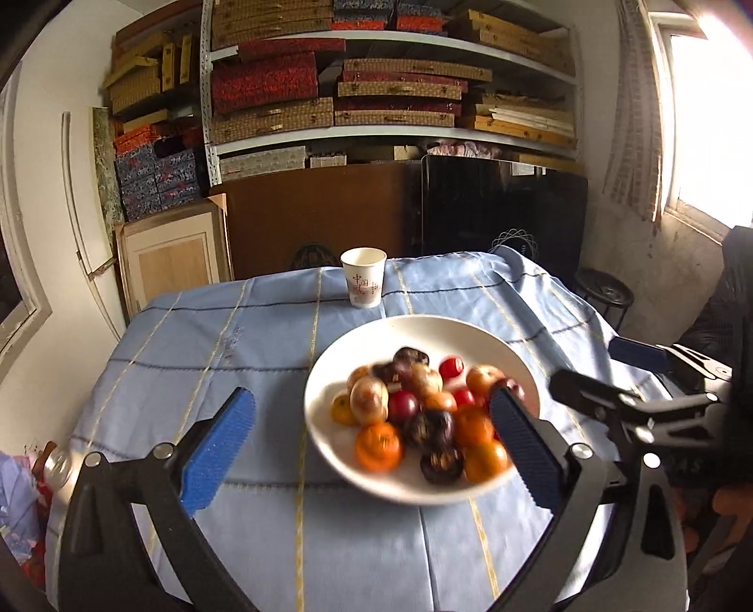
To make the dark fruit near (440, 466) as far from the camera as the paper cup, which way would the dark fruit near (440, 466) need to move, away from the camera or toward the camera?
(A) toward the camera
(B) away from the camera
-> B
If you index the photo as a matrix with rows counted from the top, does the paper cup sit in an earlier row than the dark fruit near (440, 466)?
(A) yes
(B) no
-> A
